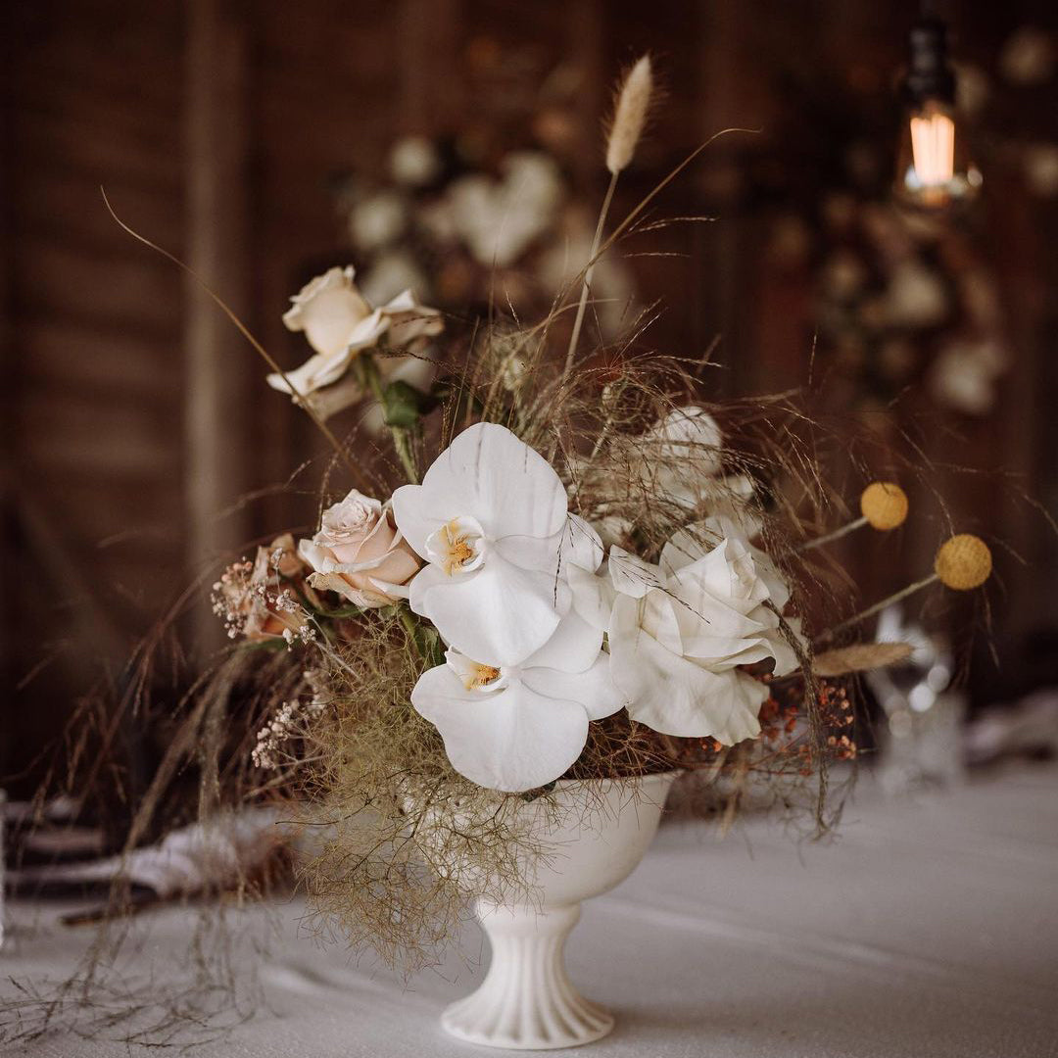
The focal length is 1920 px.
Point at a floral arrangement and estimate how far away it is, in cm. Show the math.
Position in the image: (529, 597)
Edge pixels: (135, 838), (795, 400)
Size in pixels = sqrt((795 - 135)^2 + (838 - 400)^2) = 792 px
Physical size: about 37.1 cm
Depth = focal length * physical size / size in pixels = 1920 * 37.1 / 792 = 89.9 cm
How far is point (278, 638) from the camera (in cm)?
93.3
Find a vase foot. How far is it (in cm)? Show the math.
Position in the image: (526, 986)
Edge pixels: (526, 1049), (528, 908)
Size in pixels = sqrt((528 - 526)^2 + (1049 - 908)^2) = 141 px
Physical size: about 7.1 cm
Depth = focal length * physical size / size in pixels = 1920 * 7.1 / 141 = 96.7 cm
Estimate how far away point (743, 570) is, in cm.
86.0
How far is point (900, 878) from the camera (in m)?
1.275
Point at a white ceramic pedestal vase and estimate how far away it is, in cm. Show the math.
Position in the image: (543, 926)
Edge pixels: (499, 1046), (621, 780)
Size in pixels = sqrt((621 - 499)^2 + (1046 - 780)^2) = 293 px
Physical size: about 14.6 cm
Depth = focal length * physical size / size in pixels = 1920 * 14.6 / 293 = 95.7 cm
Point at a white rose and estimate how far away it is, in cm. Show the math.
Position in the image: (690, 632)
Edge pixels: (620, 550), (747, 738)
Size in pixels = sqrt((747 - 620)^2 + (738 - 550)^2) = 227 px
Physical size: about 10.2 cm
Depth = focal length * physical size / size in pixels = 1920 * 10.2 / 227 = 86.3 cm
